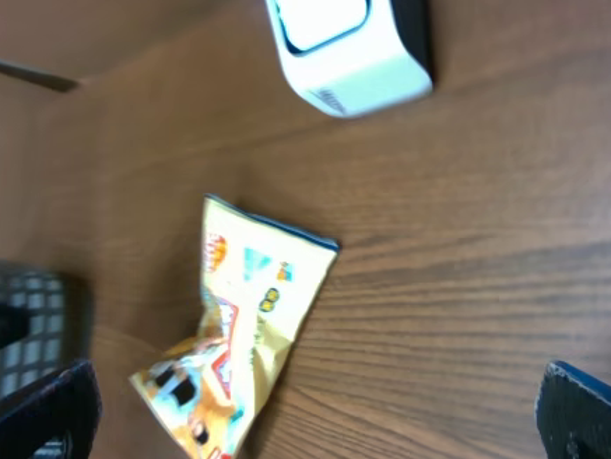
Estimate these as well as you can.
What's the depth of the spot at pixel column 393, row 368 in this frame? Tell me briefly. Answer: Somewhere near 30.0 centimetres.
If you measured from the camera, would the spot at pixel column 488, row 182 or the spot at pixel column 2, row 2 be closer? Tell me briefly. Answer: The spot at pixel column 488, row 182 is nearer the lens.
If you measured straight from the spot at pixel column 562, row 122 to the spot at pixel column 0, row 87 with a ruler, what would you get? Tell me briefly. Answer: The distance is about 102.5 centimetres.
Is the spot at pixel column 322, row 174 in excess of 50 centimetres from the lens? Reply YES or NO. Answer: NO
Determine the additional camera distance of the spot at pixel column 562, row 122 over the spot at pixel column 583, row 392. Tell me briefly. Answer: Just about 16.3 centimetres.
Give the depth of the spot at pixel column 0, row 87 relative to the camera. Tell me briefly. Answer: Estimated at 90.5 centimetres.
